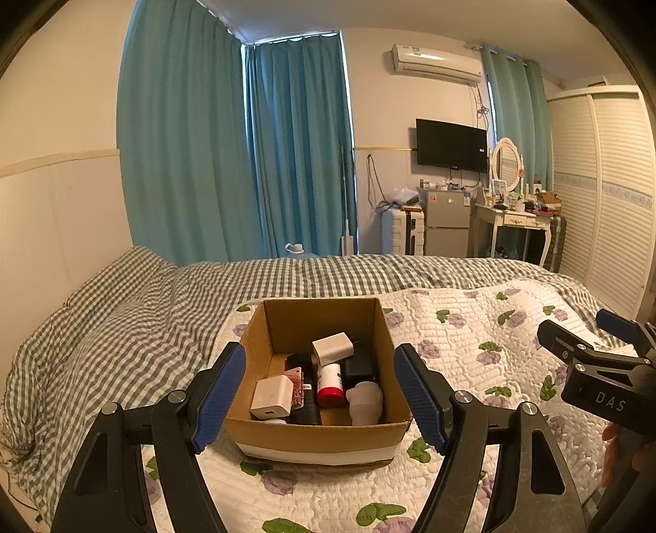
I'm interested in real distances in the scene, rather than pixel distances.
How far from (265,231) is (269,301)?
2109 mm

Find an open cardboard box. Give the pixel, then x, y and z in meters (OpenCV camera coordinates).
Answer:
(315, 441), at (-0.002, 0.146, 0.197)

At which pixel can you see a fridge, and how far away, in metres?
[446, 223], 1.793 metres

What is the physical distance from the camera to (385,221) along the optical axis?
2008mm

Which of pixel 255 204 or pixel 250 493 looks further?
pixel 255 204

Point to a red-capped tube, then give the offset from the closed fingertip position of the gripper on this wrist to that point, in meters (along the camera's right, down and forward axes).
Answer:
[330, 383], offset (0.017, 0.105, 0.192)

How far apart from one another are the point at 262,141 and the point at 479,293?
224.6cm

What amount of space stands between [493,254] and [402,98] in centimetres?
160.2

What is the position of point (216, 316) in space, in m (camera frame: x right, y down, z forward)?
(-0.219, 0.077, 0.512)

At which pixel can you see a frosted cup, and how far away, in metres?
(364, 402), 0.283 metres

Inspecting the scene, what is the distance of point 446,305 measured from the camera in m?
0.486

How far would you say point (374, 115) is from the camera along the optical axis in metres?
1.870

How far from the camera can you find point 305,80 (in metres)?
1.805

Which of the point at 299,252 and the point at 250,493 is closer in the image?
the point at 250,493

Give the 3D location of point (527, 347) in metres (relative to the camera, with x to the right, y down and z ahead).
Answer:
(0.370, 0.117, 0.319)

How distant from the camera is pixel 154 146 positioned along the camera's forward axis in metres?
0.885

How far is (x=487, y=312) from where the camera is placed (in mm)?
462

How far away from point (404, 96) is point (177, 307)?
2385mm

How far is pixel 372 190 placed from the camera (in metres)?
2.133

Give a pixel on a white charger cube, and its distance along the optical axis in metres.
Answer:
(271, 397), 0.286 metres

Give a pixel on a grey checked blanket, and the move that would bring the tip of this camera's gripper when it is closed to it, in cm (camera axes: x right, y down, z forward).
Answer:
[122, 320], offset (-41.3, 4.9, 28.2)

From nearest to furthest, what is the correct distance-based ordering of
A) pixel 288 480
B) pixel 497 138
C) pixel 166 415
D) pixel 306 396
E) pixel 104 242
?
pixel 166 415 → pixel 288 480 → pixel 306 396 → pixel 104 242 → pixel 497 138

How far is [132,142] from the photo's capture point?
2.426 feet
